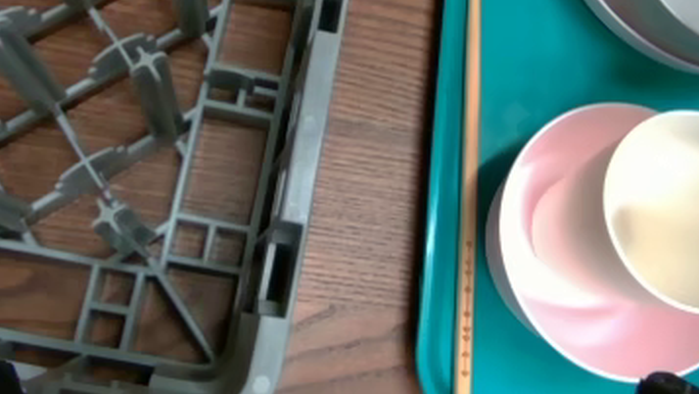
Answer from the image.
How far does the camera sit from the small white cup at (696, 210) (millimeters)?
Close to 251 mm.
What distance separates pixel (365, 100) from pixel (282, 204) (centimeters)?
Best guess: 13.3 cm.
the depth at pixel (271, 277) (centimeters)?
It's about 19.9 cm away.
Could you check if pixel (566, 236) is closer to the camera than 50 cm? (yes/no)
Yes.
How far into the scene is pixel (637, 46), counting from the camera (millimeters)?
I'd say 336 mm.
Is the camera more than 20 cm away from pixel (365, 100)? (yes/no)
Yes.
